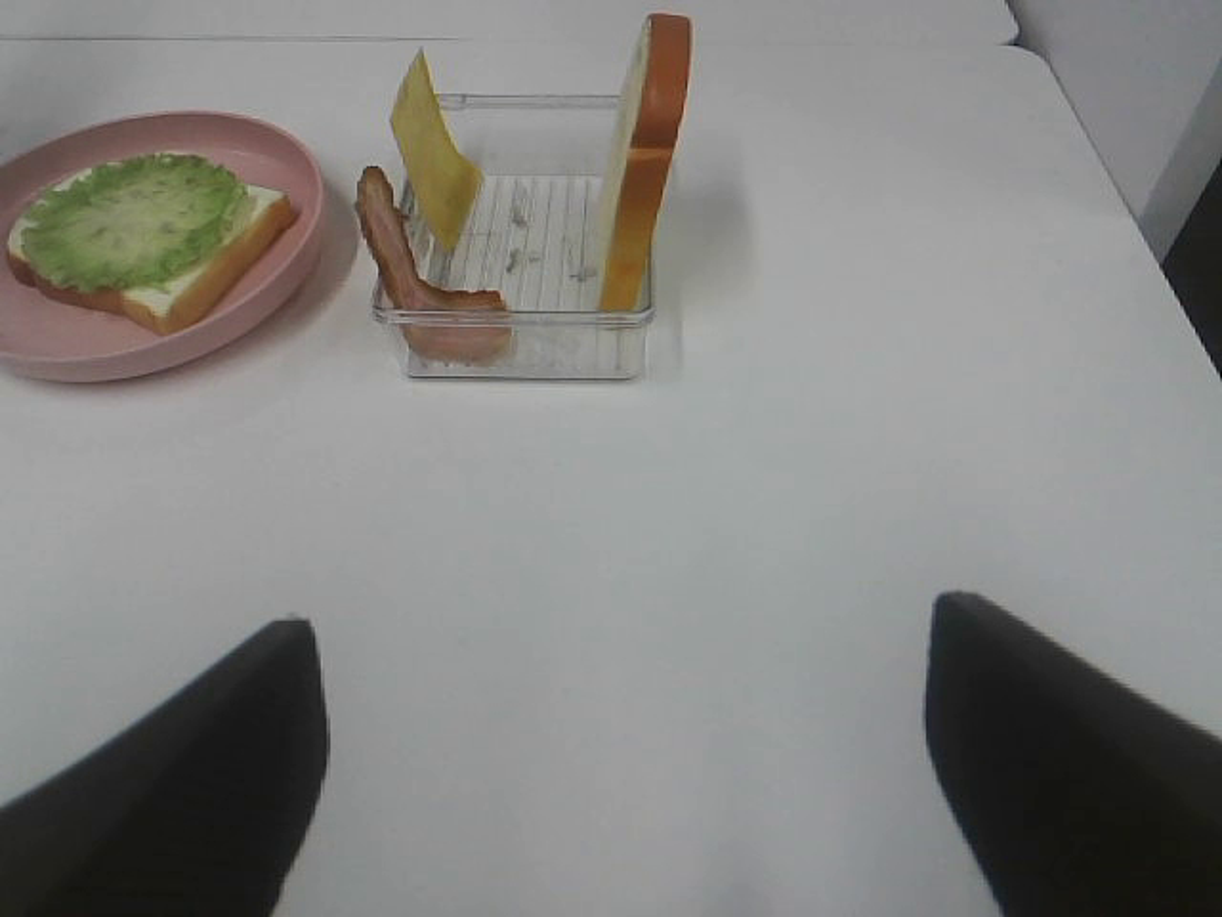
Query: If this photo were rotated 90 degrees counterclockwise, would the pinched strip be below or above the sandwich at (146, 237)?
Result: above
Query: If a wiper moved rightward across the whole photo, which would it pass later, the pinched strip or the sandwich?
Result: the pinched strip
